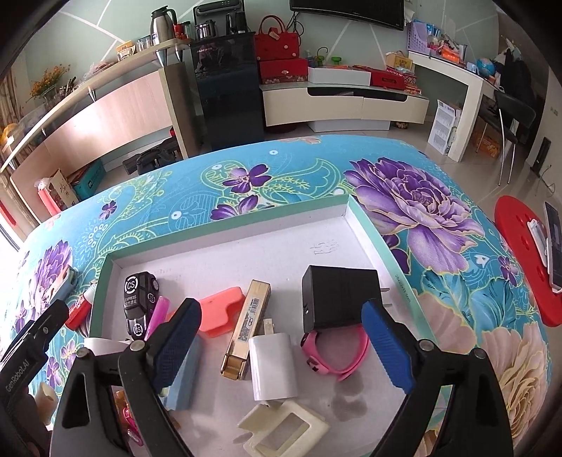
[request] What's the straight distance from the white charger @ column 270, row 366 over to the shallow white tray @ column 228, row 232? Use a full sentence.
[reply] In the real scene, the white charger @ column 270, row 366 and the shallow white tray @ column 228, row 232 are separated by 144 millimetres, point to point.
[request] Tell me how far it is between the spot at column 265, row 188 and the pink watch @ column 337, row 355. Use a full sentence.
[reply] The distance from the spot at column 265, row 188 to the pink watch @ column 337, row 355 is 215 millimetres.
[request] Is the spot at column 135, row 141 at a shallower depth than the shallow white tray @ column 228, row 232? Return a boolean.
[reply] False
